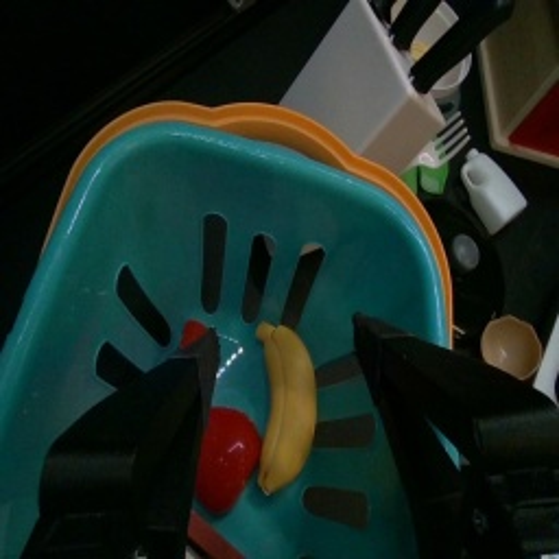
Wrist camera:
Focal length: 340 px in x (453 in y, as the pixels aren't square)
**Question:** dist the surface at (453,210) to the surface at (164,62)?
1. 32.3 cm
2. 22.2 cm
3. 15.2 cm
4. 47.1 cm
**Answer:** 1

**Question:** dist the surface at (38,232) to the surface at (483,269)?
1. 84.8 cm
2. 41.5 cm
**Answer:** 2

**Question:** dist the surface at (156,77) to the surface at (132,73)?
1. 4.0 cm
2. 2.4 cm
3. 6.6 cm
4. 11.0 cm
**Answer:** 2

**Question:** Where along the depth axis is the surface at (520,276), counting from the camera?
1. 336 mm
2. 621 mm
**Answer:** 1

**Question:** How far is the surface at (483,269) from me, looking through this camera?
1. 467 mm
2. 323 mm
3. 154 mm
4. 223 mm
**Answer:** 2

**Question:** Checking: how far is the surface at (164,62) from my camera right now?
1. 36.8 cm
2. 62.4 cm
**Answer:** 1

